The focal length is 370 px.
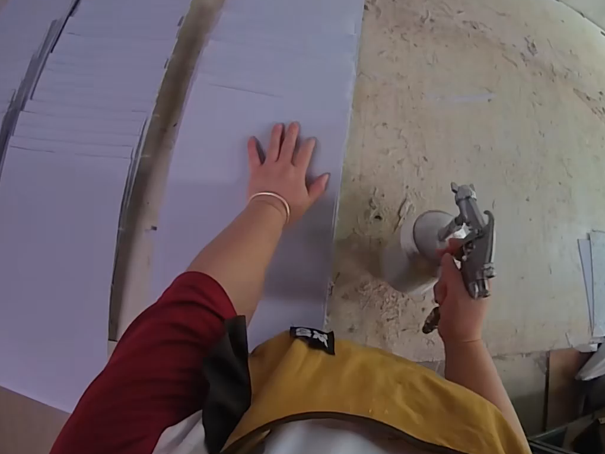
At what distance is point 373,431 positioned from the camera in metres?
0.217

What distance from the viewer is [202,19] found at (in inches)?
24.78

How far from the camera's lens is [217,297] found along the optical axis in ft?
1.030

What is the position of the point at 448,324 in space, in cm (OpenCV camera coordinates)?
(17.0, 11.5, 39.4)

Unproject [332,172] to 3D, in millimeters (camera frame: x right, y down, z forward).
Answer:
(46, -86, 575)

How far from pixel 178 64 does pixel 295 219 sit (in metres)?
0.375

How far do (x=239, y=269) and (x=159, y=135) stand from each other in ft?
1.053

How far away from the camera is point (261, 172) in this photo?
537 mm

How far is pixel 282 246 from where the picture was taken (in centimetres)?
51.0

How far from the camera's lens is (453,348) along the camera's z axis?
1.290 feet

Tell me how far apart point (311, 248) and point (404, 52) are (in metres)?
0.486

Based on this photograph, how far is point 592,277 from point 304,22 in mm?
860

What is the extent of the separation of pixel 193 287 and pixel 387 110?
513mm

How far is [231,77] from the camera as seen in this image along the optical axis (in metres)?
0.567

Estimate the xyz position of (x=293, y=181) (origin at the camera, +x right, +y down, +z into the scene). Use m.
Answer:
(-0.014, -0.066, 0.533)

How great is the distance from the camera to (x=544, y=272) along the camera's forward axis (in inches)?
25.47

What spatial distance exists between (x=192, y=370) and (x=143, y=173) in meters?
0.430

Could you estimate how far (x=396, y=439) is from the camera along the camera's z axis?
0.707 ft
